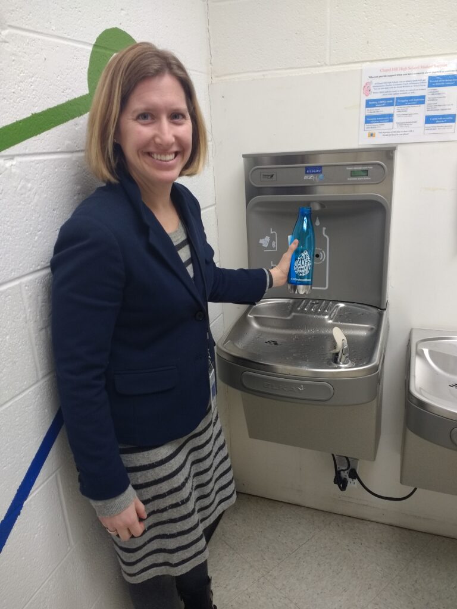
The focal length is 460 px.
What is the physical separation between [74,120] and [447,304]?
3.77 ft

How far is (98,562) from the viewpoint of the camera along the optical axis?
114cm

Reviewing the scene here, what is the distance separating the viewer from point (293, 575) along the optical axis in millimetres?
1551

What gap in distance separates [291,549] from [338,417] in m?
0.61

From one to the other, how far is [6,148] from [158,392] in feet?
1.74

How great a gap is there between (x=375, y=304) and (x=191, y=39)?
3.16 ft

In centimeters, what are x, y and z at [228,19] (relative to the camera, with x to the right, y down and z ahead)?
(0, -86, 140)

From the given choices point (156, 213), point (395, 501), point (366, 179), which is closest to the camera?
point (156, 213)

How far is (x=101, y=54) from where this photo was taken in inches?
39.6

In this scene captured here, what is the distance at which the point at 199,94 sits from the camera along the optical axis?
1.42m

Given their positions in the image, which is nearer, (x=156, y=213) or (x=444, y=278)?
(x=156, y=213)

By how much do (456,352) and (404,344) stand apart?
0.62 ft

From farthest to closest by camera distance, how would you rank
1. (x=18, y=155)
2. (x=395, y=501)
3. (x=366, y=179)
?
(x=395, y=501)
(x=366, y=179)
(x=18, y=155)

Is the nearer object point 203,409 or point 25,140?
point 25,140

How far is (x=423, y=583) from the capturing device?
1498 mm

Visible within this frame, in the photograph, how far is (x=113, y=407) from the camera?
927 mm

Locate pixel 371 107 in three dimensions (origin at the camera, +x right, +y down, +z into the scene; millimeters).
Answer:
(408, -562, 1322)

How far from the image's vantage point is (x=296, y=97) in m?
1.39

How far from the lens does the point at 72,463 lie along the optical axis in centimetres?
103

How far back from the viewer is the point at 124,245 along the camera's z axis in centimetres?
84

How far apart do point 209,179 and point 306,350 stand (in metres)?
0.65

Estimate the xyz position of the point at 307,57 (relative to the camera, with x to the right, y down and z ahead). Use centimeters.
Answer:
(23, -72, 135)

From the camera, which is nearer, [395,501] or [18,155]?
[18,155]
